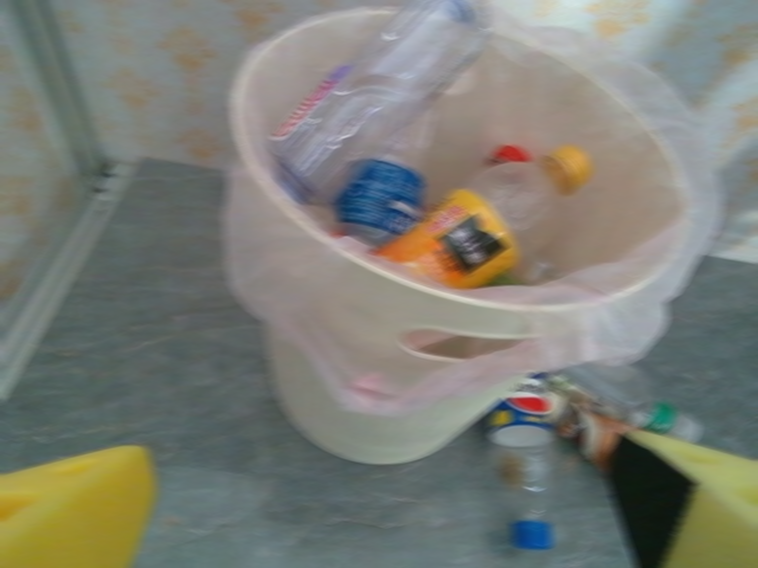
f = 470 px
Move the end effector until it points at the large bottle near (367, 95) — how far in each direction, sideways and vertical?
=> Left by 9 millimeters, then up by 52 millimeters.
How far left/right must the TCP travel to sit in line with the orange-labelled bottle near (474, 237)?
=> Right by 56 millimeters.
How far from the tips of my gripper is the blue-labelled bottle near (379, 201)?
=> 245 millimeters.
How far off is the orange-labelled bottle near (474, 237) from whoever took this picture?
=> 279 millimeters.
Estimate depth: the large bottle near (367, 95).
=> 302 millimeters.
